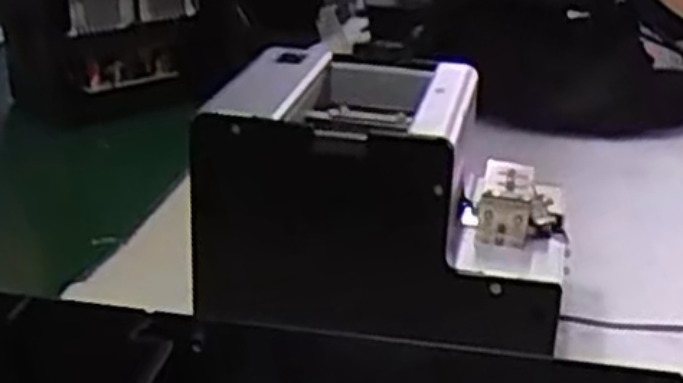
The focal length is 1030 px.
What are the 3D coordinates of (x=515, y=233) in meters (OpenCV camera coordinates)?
(0.087, 0.021, 0.515)

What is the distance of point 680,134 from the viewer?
2.920ft

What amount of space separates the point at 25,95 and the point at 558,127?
501 mm

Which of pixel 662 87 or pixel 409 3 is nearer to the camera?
pixel 662 87

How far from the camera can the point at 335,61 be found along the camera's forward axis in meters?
0.567

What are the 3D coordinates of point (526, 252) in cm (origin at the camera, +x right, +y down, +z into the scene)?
(9.1, 3.0, 50.3)

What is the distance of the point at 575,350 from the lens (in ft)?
1.855

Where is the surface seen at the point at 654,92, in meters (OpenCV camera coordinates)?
(0.284, -0.089, 0.929)

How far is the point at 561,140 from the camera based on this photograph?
0.872m

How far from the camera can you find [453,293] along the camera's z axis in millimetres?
478

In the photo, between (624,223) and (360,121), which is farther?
(624,223)

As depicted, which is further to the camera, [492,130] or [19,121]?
[19,121]

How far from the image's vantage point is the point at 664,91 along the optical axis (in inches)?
36.78

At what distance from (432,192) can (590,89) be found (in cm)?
46.6

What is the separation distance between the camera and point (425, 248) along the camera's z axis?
482 mm

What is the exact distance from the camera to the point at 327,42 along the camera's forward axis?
1.170 meters

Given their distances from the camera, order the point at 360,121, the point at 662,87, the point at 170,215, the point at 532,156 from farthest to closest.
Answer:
1. the point at 662,87
2. the point at 532,156
3. the point at 170,215
4. the point at 360,121

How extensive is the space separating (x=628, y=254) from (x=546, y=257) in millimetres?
202

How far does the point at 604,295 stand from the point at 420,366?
0.335m

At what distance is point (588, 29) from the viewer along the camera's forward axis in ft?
2.882

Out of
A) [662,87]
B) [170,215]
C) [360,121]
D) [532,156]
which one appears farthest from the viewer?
[662,87]

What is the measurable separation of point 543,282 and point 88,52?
26.00 inches

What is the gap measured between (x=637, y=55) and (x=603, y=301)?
372 mm
